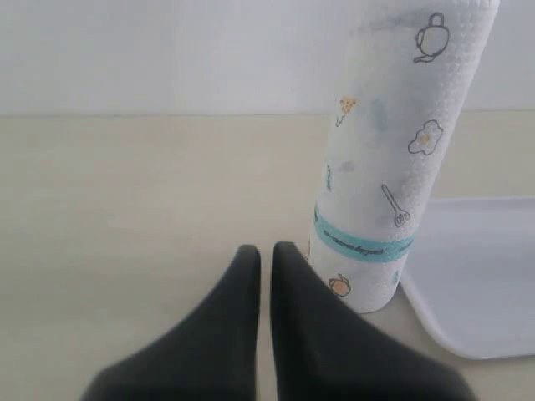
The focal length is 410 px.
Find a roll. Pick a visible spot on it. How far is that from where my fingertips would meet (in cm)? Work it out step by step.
Where the fingertips would meet: at (271, 291), depth ≈ 12.0 cm
Roll: at (393, 159), depth ≈ 26.1 cm
Forward = object depth − fingertip depth = 26.1 − 12.0 = 14.1 cm
Right of the fingertips ≈ 7.9 cm
Down from the fingertips ≈ -4.6 cm
Distance = √(forward² + right² + down²) = √(14.1² + 7.9² + (-4.6)²) = 16.8 cm
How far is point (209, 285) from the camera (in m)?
0.365
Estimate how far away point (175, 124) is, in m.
0.649
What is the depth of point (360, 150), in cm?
26.8
